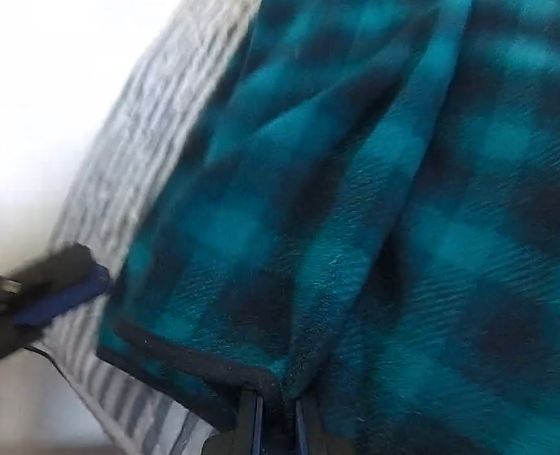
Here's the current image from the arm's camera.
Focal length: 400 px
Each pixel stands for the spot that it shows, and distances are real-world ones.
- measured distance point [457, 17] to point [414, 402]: 6.4 inches
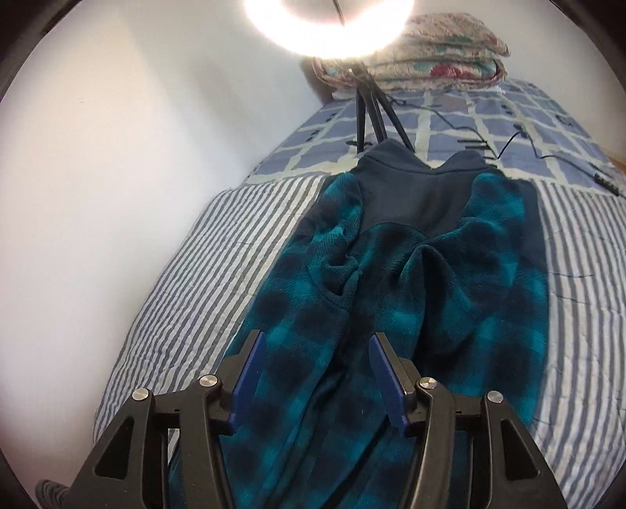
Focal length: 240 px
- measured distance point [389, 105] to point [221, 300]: 16.7 inches
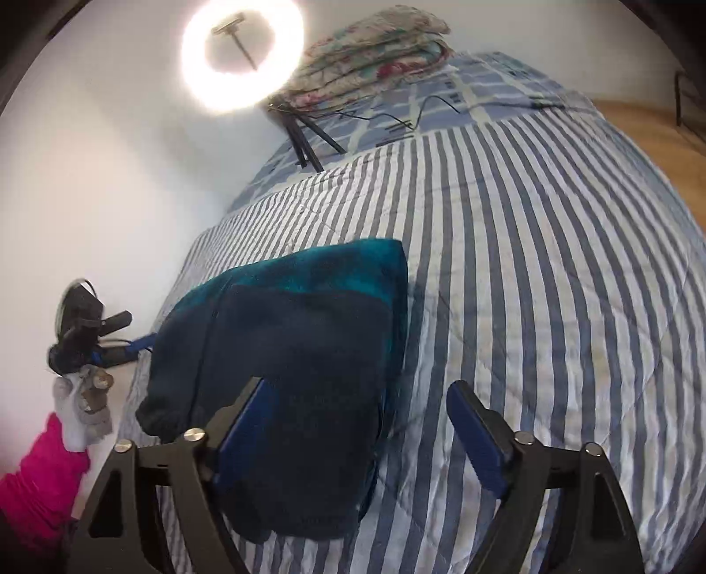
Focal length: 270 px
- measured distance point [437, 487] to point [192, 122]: 40.1 inches
